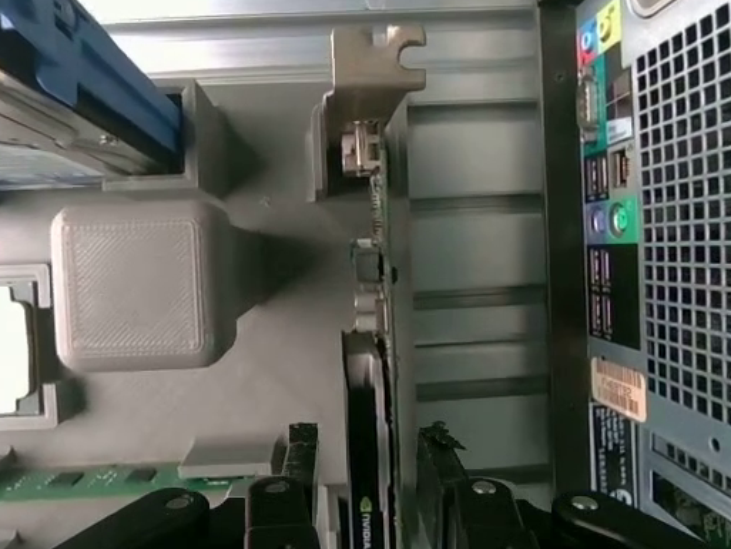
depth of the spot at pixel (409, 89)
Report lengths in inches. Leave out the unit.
4.6

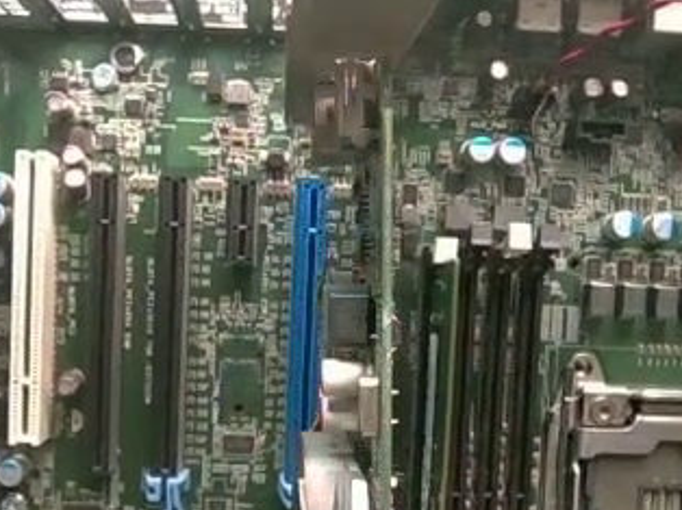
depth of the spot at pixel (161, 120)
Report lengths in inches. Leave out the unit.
10.3

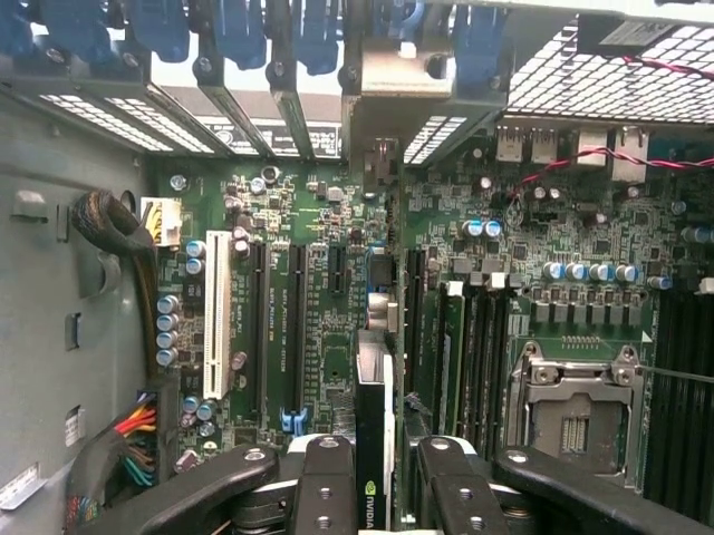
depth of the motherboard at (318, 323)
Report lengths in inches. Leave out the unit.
9.3

